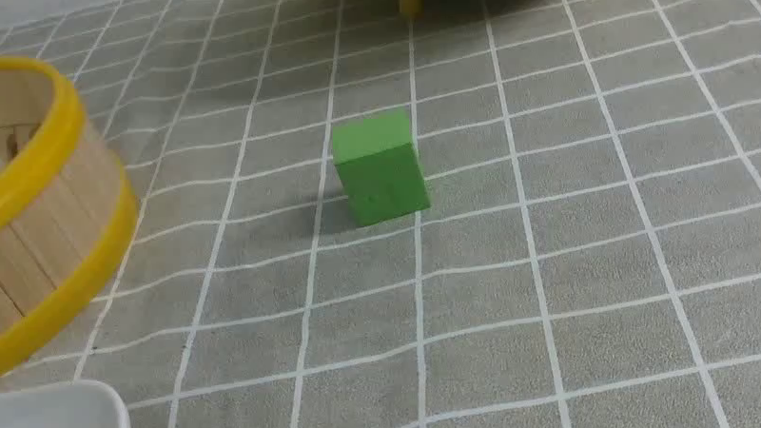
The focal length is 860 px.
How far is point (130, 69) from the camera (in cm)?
61.4
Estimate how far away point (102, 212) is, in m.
0.416
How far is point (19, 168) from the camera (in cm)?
36.8
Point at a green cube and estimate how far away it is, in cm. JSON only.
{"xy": [370, 142], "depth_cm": 38.8}
